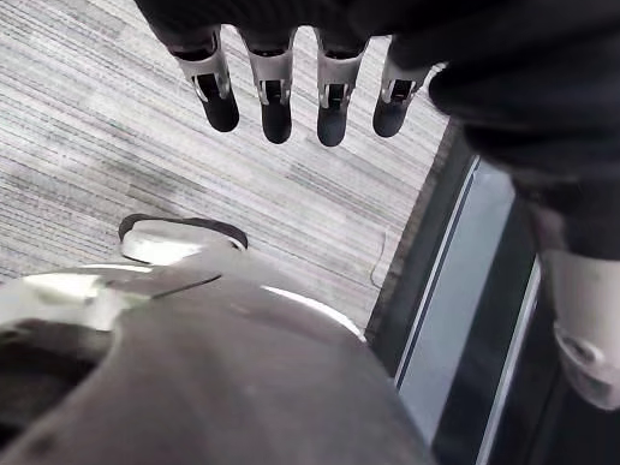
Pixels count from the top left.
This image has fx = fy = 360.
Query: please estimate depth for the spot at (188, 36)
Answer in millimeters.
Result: 95 millimeters
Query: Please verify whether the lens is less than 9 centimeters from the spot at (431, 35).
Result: yes
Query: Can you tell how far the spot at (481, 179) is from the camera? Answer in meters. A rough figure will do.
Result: 0.59 meters
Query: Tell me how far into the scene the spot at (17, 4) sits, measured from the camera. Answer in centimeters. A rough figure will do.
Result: 49 centimeters
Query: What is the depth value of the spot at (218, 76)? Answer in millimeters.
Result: 132 millimeters
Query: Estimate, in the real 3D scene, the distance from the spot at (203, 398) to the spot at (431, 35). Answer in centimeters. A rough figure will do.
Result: 10 centimeters
